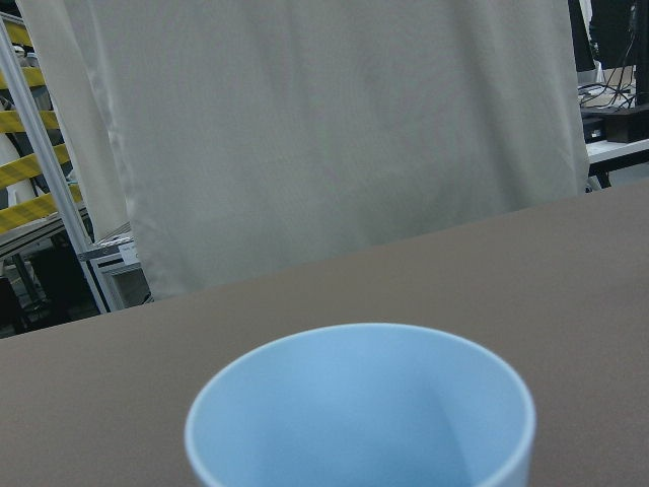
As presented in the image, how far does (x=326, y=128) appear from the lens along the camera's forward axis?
105.5 centimetres

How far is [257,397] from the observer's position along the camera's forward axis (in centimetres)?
16.1

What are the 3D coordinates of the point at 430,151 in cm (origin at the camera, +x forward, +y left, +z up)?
(107.3, -24.0, 21.5)

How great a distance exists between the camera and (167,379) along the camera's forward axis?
0.344 metres

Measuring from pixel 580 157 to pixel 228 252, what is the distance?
83.8 centimetres

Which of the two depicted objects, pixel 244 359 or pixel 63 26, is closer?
pixel 244 359

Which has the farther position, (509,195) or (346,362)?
(509,195)

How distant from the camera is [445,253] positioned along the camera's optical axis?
44.5cm

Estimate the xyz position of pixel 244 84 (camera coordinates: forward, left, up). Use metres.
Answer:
(1.024, 0.174, 0.350)

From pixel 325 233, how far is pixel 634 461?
3.087 feet

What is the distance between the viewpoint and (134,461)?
262mm

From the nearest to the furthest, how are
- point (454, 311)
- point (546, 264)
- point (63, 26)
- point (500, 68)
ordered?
point (454, 311)
point (546, 264)
point (500, 68)
point (63, 26)

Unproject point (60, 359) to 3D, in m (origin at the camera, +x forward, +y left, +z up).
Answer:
(0.430, 0.242, -0.104)

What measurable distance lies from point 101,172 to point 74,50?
1.018ft

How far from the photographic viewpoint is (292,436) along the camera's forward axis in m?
0.168

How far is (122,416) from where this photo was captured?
12.24 inches

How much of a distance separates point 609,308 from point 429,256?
17.9cm

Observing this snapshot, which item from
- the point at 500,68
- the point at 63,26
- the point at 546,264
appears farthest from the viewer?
the point at 63,26

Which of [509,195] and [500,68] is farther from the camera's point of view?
[509,195]

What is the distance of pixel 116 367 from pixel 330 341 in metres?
0.280

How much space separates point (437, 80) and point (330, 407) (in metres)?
0.989

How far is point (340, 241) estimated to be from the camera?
111.7cm

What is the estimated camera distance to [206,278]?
1.129 metres
